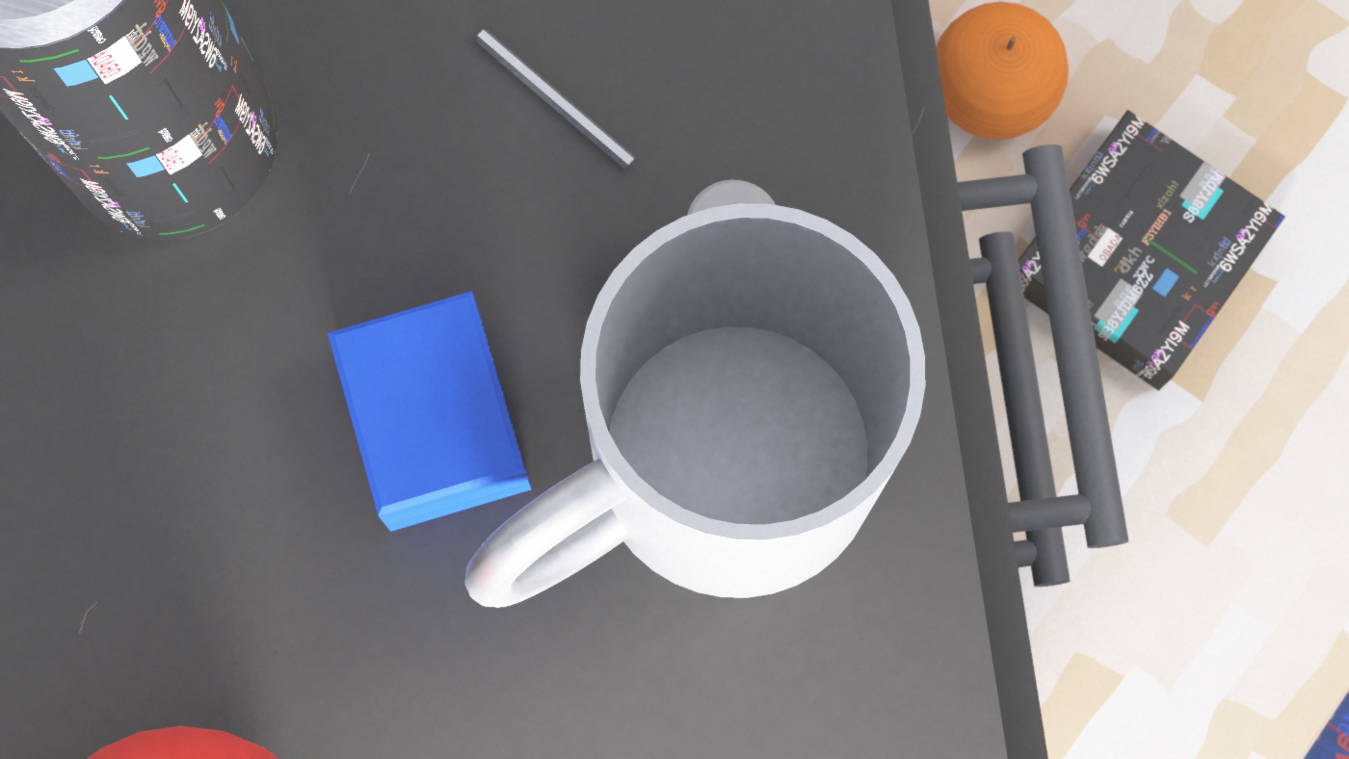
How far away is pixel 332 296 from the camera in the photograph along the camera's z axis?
521mm

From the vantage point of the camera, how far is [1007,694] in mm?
514

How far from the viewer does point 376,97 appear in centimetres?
53.2

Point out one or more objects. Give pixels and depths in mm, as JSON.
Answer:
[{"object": "mug", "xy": [727, 410], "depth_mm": 511}, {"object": "block", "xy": [429, 411], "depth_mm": 488}]

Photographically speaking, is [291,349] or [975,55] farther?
[975,55]

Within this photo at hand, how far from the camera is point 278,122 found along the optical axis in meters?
0.53

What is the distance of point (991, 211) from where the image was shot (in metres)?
0.96

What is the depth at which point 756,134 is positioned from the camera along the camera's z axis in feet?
1.74

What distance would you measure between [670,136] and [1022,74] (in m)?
0.42

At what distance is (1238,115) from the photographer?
974mm

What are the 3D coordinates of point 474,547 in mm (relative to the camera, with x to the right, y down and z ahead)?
(-47, 40, 507)

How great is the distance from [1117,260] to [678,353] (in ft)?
1.51

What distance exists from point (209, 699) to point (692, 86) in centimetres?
18.9

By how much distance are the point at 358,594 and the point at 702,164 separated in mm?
134

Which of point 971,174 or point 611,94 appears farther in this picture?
point 971,174

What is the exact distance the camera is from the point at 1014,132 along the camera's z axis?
94.0 cm

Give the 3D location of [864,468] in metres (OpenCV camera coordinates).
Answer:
(0.045, 0.021, 0.508)
